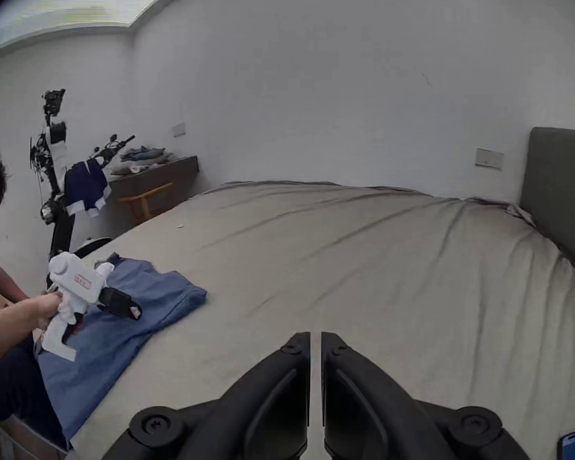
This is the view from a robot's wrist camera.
Quick sanity check: the surface at <377, 218> more than 0.4 m out from the camera? Yes or no?
Answer:
yes
Answer this for the image: the surface at <190, 161> closer to the camera than the surface at <484, 254>? Yes or no?
Answer:
no
I'd like to know which is nearer the camera: the surface at <185, 153> or the surface at <264, 134>. Reply in plain English.
Answer:
Out of the surface at <185, 153> and the surface at <264, 134>, closest to the camera is the surface at <264, 134>.
Is the surface at <192, 69> less than 0.9 m away from where the picture was taken? Yes or no?
Answer:
no
